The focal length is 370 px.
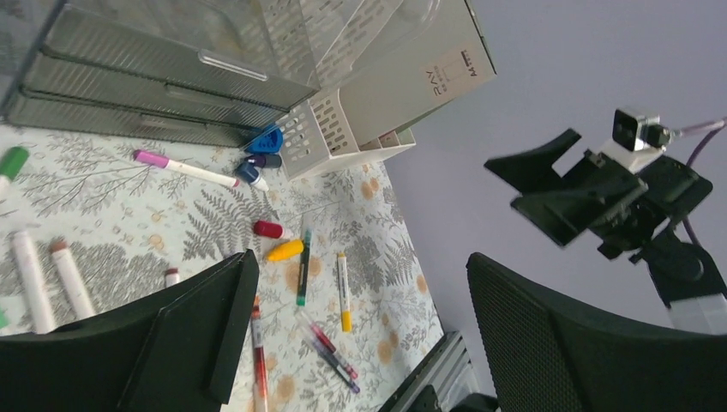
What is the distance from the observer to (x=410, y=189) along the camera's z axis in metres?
0.892

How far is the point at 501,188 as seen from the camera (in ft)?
2.596

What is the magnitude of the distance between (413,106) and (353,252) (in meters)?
0.263

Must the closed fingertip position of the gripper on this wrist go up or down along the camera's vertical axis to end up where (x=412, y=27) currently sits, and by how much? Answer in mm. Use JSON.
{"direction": "up", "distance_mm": 195}

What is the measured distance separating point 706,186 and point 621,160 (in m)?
0.104

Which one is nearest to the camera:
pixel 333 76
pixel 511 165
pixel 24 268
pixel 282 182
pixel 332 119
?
pixel 24 268

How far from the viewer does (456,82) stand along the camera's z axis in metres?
0.518

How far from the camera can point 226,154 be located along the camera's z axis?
0.488 meters

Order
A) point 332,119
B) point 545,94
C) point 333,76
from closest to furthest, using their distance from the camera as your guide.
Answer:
1. point 333,76
2. point 332,119
3. point 545,94

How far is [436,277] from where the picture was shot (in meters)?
0.890

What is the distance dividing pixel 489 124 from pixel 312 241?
0.473 meters

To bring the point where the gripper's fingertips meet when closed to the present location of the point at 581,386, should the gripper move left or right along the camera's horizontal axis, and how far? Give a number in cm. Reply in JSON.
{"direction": "right", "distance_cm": 4.3}

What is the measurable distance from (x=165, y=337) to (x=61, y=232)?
0.318 meters

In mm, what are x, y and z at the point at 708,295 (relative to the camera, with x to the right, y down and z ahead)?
(372, 93, 396)

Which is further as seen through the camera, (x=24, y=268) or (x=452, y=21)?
(x=452, y=21)

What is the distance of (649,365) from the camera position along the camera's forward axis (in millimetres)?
52

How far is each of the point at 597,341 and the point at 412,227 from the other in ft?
2.715

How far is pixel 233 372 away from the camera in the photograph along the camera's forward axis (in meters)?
0.124

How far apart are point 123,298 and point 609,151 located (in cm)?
54.1

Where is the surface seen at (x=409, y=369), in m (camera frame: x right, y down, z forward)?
(0.080, 0.289, 0.666)

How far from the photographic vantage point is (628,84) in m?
0.658

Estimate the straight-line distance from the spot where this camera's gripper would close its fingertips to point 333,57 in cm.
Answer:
27.7

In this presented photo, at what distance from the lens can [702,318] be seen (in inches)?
15.69

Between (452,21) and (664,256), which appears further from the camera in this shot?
(452,21)

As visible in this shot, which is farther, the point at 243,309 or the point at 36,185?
the point at 36,185

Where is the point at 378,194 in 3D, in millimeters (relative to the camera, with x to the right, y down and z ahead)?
(28, -33, 777)

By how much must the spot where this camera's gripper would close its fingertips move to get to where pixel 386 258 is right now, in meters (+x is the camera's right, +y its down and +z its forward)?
(0.043, 0.077, 0.573)
